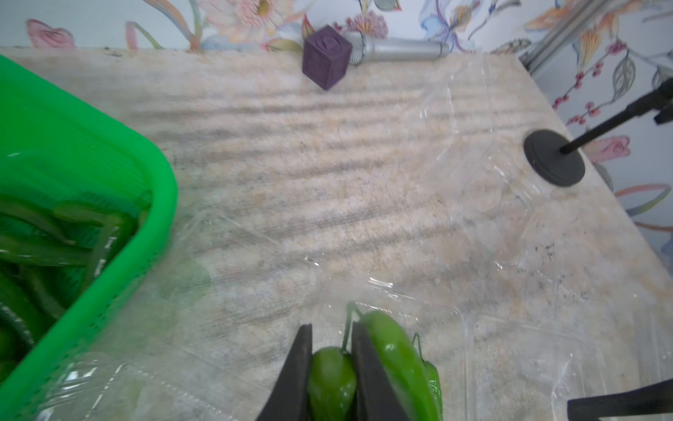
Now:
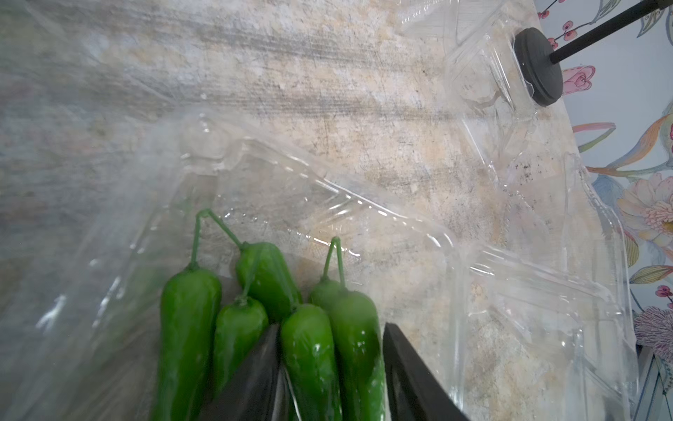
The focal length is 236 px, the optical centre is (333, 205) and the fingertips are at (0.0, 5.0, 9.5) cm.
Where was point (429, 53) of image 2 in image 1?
[442, 187]
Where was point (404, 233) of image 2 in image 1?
[432, 312]
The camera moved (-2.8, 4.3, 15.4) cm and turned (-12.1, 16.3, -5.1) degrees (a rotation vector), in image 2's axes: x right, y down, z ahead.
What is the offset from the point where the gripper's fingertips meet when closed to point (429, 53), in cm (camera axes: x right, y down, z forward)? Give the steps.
Match in image 1: (442, 187)
Lens distortion: small, but non-square pixels can throw off triangulation
Depth ~ 23.0 cm
Right of the camera ~ 9.4 cm
Down from the camera ~ -13.9 cm
Offset = (right, down, depth) - fingertips = (9.4, -13.9, 23.0) - (0.0, 5.0, 9.5) = (9.4, -18.9, 13.5) cm
Between the fingers? no
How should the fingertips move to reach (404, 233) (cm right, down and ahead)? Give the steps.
Match in image 1: (432, 312)
Lens distortion: small
Without the rotation = (432, 312) rotated by (12.1, -16.3, 5.1) degrees = (349, 256)
Shift in x = 349 - 404 = -55 px
Pixels from centre = 349 - 333 = 16 px
Depth = (focal length * move right - pixels from centre * move ahead) / shift = (236 * (-2.8) - 16 * 15.4) / (-55) = (-660.8 - 246.4) / (-55) = -907.2 / (-55) = 16.5 cm
Right of the camera = (x - centre x) * depth / focal length = (404 - 333) * 16.5 / 236 = 5.0 cm
Down from the camera = (y - centre y) * depth / focal length = (233 - 205) * 16.5 / 236 = 2.0 cm
Offset = (right, down, depth) - fingertips = (5.0, 2.0, 16.5) - (0.0, 5.0, 9.5) = (5.0, -3.0, 7.0) cm
Between the fingers? no
